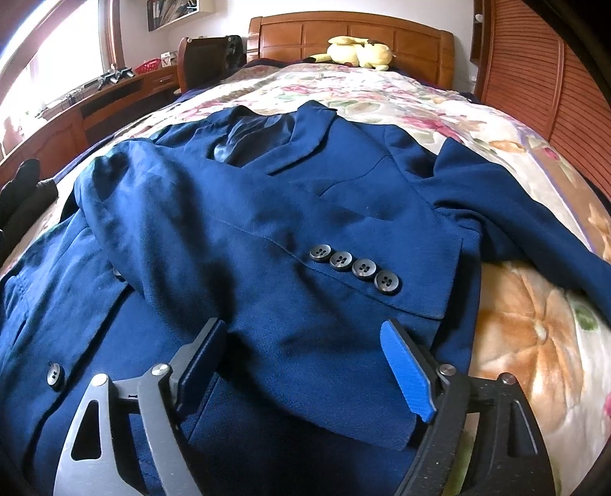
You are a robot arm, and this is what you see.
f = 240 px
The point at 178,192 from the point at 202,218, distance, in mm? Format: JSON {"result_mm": 42}
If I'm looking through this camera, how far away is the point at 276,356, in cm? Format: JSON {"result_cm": 9.1}
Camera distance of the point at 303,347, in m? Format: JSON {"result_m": 0.092}
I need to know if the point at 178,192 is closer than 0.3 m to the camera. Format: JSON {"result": true}
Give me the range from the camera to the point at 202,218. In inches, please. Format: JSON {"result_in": 6.1}
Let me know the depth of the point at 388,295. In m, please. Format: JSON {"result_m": 0.109}
